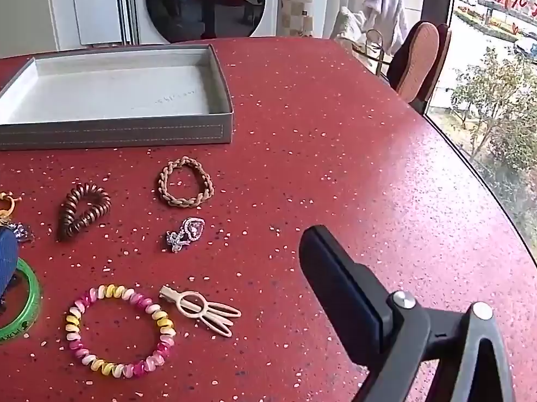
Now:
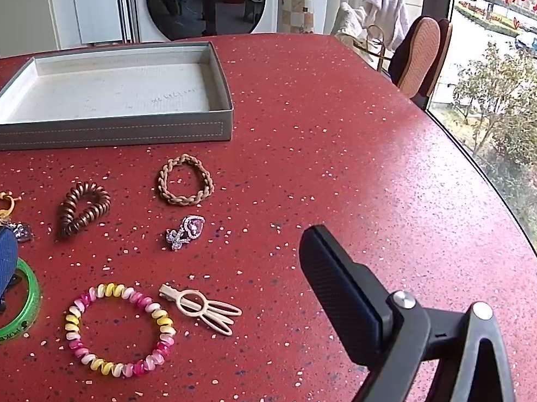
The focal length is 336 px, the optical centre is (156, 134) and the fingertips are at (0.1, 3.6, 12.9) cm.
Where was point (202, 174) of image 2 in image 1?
[202, 176]
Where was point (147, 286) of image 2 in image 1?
[147, 287]
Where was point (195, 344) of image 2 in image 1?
[195, 345]
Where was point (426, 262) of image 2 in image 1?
[423, 265]
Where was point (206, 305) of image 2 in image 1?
[206, 307]
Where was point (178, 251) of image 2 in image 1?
[178, 253]
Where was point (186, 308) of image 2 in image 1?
[186, 310]
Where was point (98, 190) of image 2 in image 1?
[99, 191]
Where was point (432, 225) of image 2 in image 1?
[430, 229]
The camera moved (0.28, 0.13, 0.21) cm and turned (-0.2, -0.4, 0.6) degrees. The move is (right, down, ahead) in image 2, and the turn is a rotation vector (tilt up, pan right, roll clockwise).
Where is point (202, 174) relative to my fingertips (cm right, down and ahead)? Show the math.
Same point in image 1: (202, 176)
Lens distortion: small
With the camera's turn undone = (202, 176) rotated by (0.2, 0.4, -0.6) degrees = (205, 174)
Shift in x = 205 - 202 = 3 px, too small to triangulate
Depth ≈ 29.8 cm
Right of the camera = (x - centre x) · depth / focal length = (202 - 156) · 29.8 / 336 = 4.1 cm
Down from the camera = (y - centre y) · depth / focal length = (174 - 134) · 29.8 / 336 = 3.5 cm
Offset = (right, down, depth) - fingertips = (4.1, 3.5, 29.8) - (0.1, 3.6, 12.9) = (4.0, -0.1, 16.9) cm
Between the fingers? no
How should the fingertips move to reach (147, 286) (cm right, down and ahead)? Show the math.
Same point in image 1: (147, 287)
Lens distortion: too large to triangulate
Depth ≈ 21.6 cm
Right of the camera ≈ -0.6 cm
Down from the camera ≈ 10.6 cm
Offset = (right, down, depth) - fingertips = (-0.6, 10.6, 21.6) - (0.1, 3.6, 12.9) = (-0.7, 7.0, 8.7) cm
Between the fingers? no
